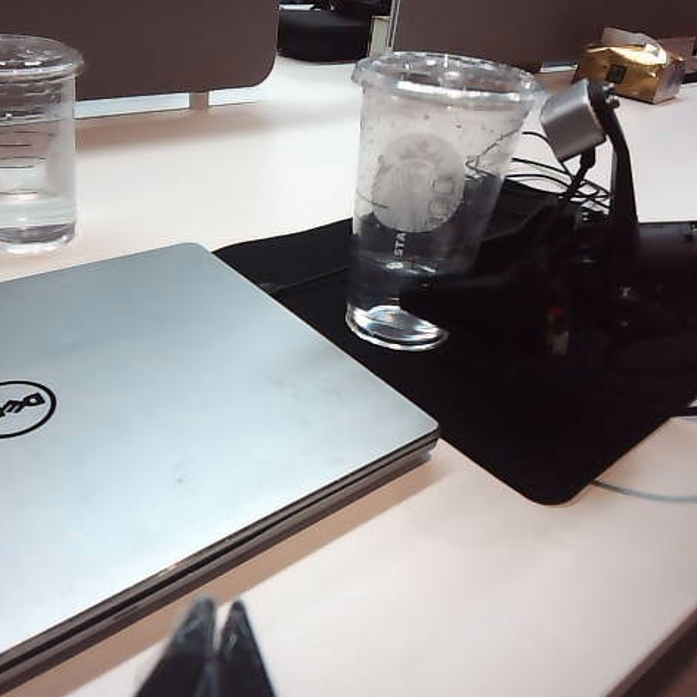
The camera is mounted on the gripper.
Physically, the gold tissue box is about 15.4 cm in length.
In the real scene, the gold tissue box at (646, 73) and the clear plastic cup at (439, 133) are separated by 89.9 cm, point to point.
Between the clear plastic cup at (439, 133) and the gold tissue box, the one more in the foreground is the clear plastic cup.
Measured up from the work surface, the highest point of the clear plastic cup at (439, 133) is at 15.2 cm.
